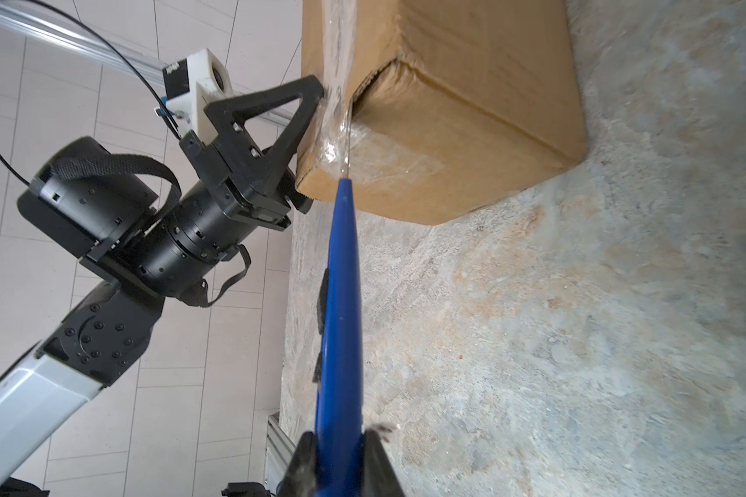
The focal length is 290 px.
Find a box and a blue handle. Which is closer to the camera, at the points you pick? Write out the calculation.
Box: at (460, 80), depth ≈ 13.9 cm
Blue handle: at (341, 381), depth ≈ 8.6 cm
Comparison: 8.6 < 13.9
Closer to the camera: blue handle
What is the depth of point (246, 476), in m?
0.720
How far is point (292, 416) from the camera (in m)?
0.613
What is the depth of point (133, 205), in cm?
22.9
